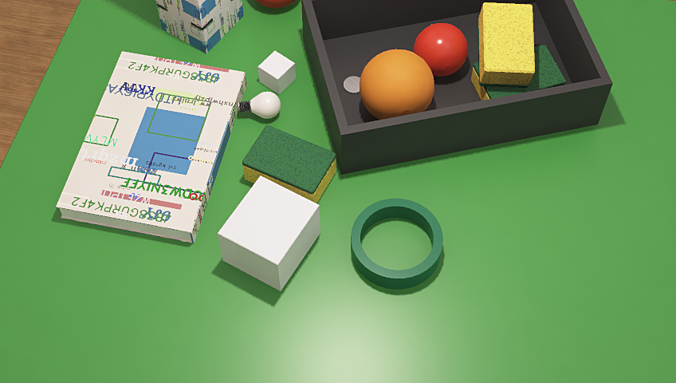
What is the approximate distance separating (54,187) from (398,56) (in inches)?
15.79

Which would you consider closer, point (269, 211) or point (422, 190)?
point (269, 211)

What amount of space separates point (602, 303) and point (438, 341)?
174 mm

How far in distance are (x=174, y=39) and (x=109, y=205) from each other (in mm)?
253

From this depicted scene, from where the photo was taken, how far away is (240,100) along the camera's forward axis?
1171mm

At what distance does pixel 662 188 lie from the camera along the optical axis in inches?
43.73

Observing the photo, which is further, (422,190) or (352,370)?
(422,190)

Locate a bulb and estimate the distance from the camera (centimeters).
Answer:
(262, 105), 113.9 centimeters

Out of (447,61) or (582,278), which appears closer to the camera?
(582,278)

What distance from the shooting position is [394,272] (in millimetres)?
1030

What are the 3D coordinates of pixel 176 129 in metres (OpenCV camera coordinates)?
(-0.179, -0.068, 1.126)

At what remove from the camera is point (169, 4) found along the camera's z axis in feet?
3.867

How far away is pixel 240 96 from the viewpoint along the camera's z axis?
116.7 cm

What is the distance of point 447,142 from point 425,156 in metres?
0.031

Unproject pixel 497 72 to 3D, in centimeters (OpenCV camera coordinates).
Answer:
(17.4, -13.0, 110.8)

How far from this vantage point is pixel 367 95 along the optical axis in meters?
1.108

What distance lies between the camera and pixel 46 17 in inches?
92.07

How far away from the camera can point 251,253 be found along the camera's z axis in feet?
3.309
